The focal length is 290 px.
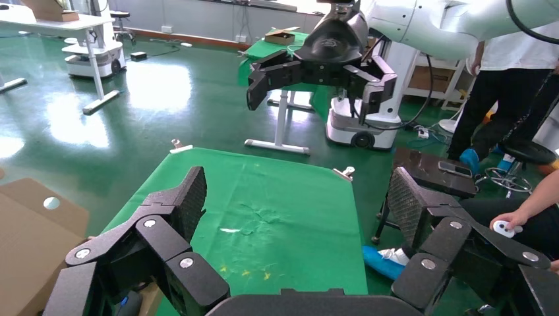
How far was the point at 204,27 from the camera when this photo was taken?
418.9 cm

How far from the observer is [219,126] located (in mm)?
2330

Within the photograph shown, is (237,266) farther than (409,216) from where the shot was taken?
Yes

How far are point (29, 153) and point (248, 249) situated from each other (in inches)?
78.65

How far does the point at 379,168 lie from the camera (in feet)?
6.849

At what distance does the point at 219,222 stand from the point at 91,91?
274.3 cm

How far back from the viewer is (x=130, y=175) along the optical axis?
1743 millimetres

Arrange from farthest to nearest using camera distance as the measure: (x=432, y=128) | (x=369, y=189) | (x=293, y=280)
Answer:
(x=432, y=128) → (x=369, y=189) → (x=293, y=280)

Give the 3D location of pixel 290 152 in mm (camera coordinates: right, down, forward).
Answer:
(76, -68, 2158)

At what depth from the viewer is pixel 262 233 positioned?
2.143 feet

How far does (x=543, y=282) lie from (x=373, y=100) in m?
0.197

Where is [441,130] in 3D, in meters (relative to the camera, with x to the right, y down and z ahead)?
(1.487, -0.285, 2.633)

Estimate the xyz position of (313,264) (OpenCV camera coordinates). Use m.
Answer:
(0.069, 0.215, 0.595)

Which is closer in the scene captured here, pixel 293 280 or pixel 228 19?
pixel 293 280

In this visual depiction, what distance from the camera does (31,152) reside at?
185.2 cm

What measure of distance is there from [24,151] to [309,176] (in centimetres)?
201.1

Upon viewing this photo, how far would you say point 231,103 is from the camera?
2739mm

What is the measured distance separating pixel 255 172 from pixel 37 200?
493mm

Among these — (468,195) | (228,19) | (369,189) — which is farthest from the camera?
(228,19)

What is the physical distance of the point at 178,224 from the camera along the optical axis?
0.120 m

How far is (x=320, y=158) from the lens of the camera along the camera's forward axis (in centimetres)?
212.8

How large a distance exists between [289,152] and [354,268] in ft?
5.212

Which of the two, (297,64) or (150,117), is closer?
(297,64)
